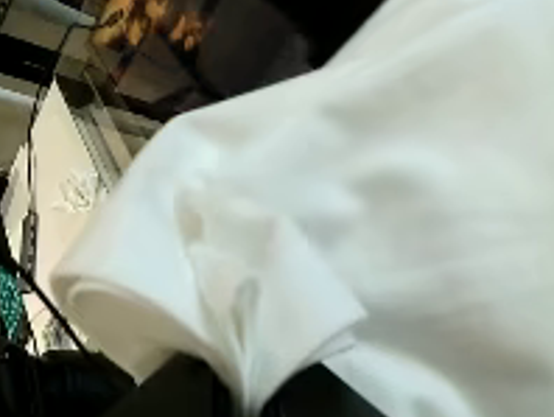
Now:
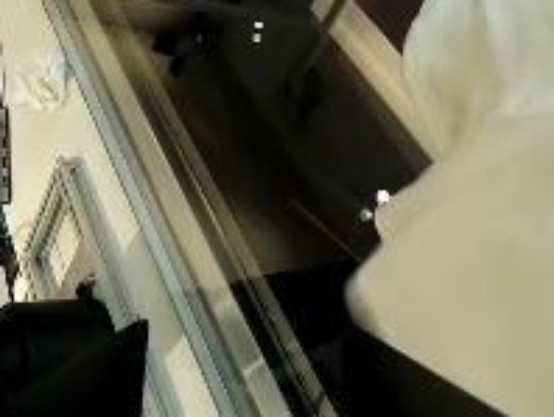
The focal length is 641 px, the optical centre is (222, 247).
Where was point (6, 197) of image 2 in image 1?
[29, 286]
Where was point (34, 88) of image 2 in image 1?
[70, 196]
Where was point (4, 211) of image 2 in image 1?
[23, 299]
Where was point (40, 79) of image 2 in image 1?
[75, 188]
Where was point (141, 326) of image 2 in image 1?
on the gripper
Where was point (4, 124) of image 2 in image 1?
[32, 227]
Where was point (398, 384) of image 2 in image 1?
on the gripper
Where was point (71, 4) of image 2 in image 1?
[107, 134]
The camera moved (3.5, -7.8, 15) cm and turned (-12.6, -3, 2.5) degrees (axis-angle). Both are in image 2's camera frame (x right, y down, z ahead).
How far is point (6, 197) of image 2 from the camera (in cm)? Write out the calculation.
In image 1: (29, 286)
Lens distortion: small
Without the rotation = (29, 286) rotated by (12.6, 3, -2.5) degrees = (62, 152)
Parallax in x = 62 - 6 = 56 px
Pixels from centre = 62 - 222 = -160 px
Depth = (focal length · move right - pixels from centre · move ahead) / parallax = (641 · 3.5 - (-160) · 15) / 56 = (2243.5 - (-2400)) / 56 = 4643.5 / 56 = 82.9 cm
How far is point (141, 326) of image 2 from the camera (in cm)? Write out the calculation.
In image 1: it moves with the camera, so can't triangulate
Depth ≈ 15.7 cm
